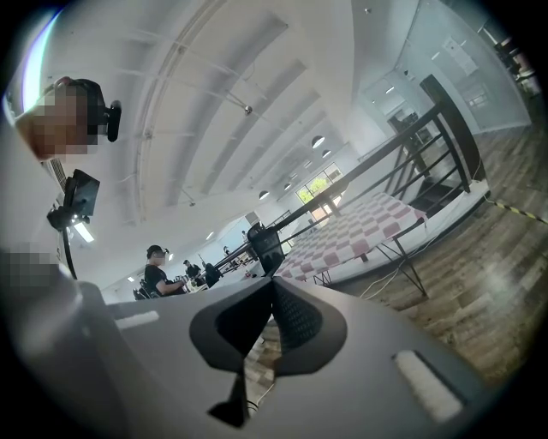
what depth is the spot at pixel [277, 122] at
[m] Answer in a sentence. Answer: The spot at pixel [277, 122] sits 4.11 meters from the camera.
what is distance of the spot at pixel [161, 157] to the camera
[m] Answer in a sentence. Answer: Measured from the camera, the spot at pixel [161, 157] is 2.55 meters away.
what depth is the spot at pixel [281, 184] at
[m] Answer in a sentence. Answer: In camera coordinates, the spot at pixel [281, 184] has a depth of 7.10 meters.
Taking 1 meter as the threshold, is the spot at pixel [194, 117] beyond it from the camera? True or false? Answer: True
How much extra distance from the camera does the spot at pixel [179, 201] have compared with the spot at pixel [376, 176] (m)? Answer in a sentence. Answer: The difference in camera distance, the spot at pixel [179, 201] minus the spot at pixel [376, 176], is 2.23 meters.
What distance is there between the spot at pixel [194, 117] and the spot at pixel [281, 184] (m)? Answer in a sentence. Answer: The actual distance between the spot at pixel [194, 117] and the spot at pixel [281, 184] is close to 5.30 meters.
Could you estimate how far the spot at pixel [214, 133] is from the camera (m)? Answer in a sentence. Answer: The camera sees the spot at pixel [214, 133] at a depth of 3.17 meters.
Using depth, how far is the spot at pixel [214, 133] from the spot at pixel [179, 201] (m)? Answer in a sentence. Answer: From the spot at pixel [214, 133] to the spot at pixel [179, 201] it is 2.99 meters.
